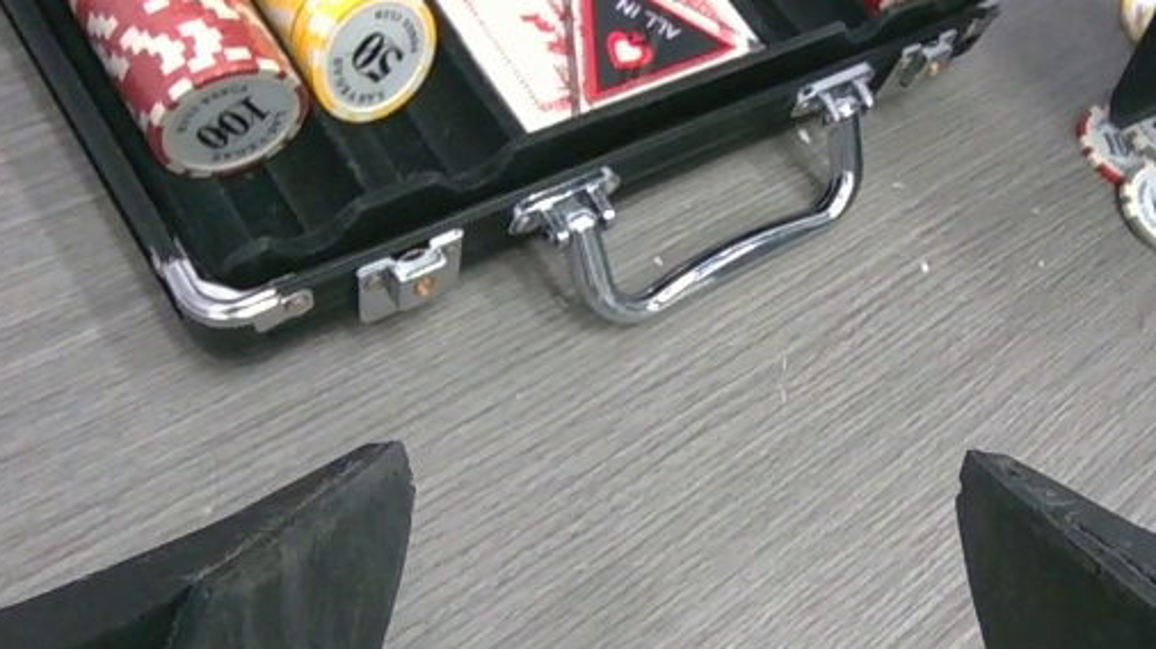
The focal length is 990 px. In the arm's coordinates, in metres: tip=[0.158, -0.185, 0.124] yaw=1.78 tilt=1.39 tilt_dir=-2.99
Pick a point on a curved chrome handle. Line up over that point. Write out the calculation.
Curved chrome handle: pixel (567, 211)
Where the gripper would land: (545, 639)
Gap right in the picture ≈ -0.008 m (measured parallel to the ground, though from here the point appears right of the landing spot)
Gap up in the picture ≈ 0.105 m
Picture right, in the arm's axes = (cos(yaw), sin(yaw)) = (cos(1.78), sin(1.78)) = (-0.208, 0.978)
Picture up, in the arm's axes = (-sin(yaw), cos(yaw)) = (-0.978, -0.208)
Move = gap right × picture right + gap up × picture up = -0.008 × (-0.208, 0.978) + 0.105 × (-0.978, -0.208) = (-0.101, -0.030) m
Target = tip + move = (0.158, -0.185) + (-0.101, -0.030) = (0.057, -0.215) m
Length of the move = √((-0.101)² + (-0.030)²) = 0.105 m
Lined up to begin with (within 0.02 m)? 0.105 ≥ 0.02, so no
